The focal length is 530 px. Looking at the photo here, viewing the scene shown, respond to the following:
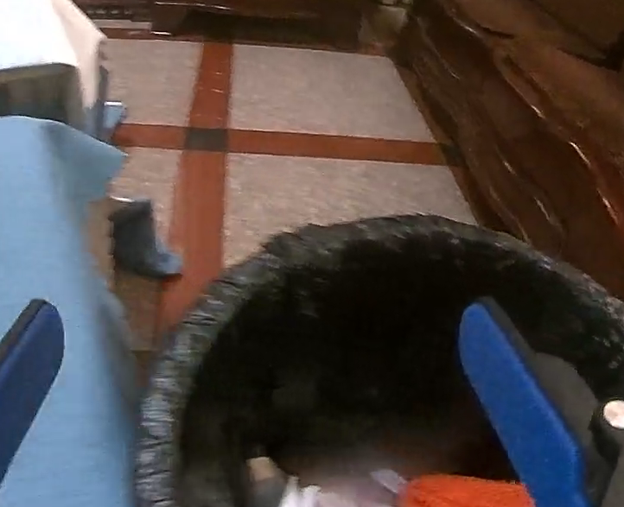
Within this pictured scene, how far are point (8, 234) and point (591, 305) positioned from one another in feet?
1.367

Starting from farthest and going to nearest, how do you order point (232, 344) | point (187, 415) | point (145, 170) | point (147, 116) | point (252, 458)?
point (147, 116), point (145, 170), point (252, 458), point (232, 344), point (187, 415)

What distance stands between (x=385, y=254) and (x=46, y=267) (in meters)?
0.228

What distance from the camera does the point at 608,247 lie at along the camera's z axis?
768 mm

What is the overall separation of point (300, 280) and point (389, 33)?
6.822ft

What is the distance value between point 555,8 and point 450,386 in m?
1.590

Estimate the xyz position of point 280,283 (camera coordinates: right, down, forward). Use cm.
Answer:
(-1.8, 1.8, 31.3)

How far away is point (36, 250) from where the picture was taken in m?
0.334

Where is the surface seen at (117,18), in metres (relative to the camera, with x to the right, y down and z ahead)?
(-0.784, -0.934, 1.884)

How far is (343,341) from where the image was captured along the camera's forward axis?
1.232 ft

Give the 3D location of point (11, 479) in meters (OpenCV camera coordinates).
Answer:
(-0.145, 0.121, 0.219)

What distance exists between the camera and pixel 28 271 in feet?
1.044

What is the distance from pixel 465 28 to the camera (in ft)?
4.263

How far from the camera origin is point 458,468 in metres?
0.434

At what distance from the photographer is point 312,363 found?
37.4cm

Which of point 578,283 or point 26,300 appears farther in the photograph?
point 578,283

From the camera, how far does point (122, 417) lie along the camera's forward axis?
0.268 m

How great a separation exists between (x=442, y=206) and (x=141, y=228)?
72.4cm

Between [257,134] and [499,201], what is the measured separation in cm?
65.9

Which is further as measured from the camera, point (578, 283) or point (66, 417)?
point (578, 283)

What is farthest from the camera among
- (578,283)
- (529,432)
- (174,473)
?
(578,283)

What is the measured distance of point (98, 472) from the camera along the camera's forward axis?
235mm
